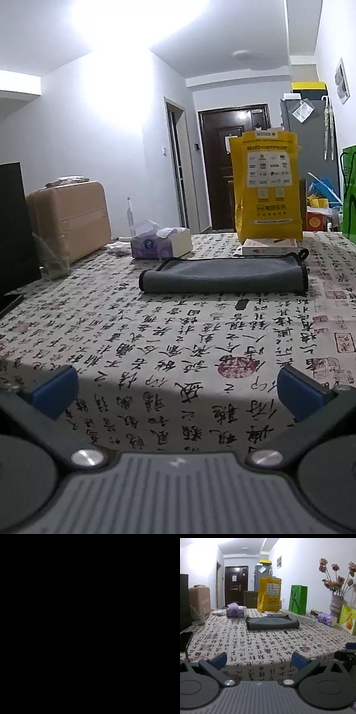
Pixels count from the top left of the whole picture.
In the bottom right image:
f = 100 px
Question: Okay, how far behind the phone at (182, 641) does the flower vase at (336, 604) sit?
(a) 39.8 cm (b) 67.4 cm (c) 23.5 cm
Answer: (a)

Question: Okay, how far behind the small black strip at (285, 632) does the green bag at (298, 599) sit?
(a) 8.2 cm (b) 17.5 cm (c) 37.5 cm (d) 3.8 cm
Answer: (c)

Question: Okay, how far behind the calligraphy-print cloth at (260, 643) does the point at (308, 611) sit?
(a) 66.4 cm (b) 32.4 cm
Answer: (a)

